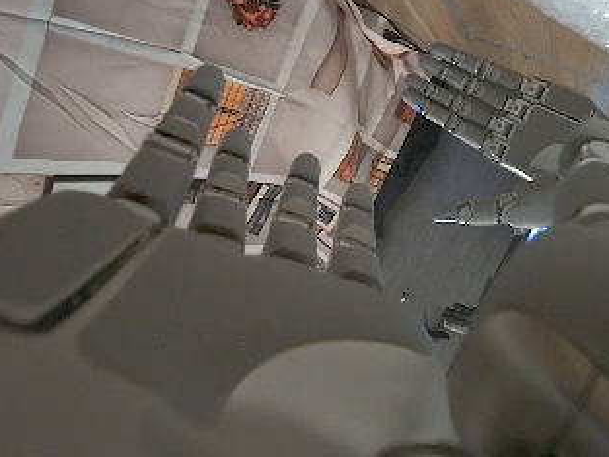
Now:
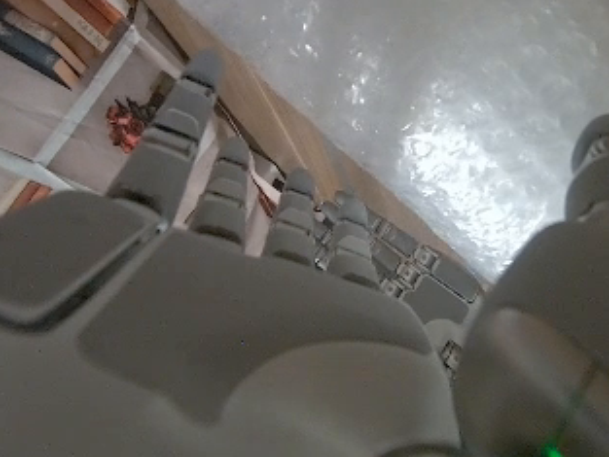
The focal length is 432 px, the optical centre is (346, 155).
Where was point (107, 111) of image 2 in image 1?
out of view
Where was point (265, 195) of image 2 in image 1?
[379, 49]
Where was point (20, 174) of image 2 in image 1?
[175, 64]
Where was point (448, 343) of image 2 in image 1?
hidden
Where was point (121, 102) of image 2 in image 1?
out of view
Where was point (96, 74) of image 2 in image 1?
out of view
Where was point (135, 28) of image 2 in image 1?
out of view
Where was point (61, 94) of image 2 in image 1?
out of view
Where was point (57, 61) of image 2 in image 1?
out of view
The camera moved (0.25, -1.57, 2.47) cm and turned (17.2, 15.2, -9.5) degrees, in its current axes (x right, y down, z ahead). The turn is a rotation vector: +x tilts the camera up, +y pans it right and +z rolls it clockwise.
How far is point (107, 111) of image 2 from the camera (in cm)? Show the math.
In image 1: out of view, so can't triangulate
Depth by eye ≈ 56.2 cm
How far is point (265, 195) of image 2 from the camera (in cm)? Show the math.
In image 1: (379, 49)
Lens distortion: small, but non-square pixels can throw off triangulation
Depth by eye ≈ 92.6 cm
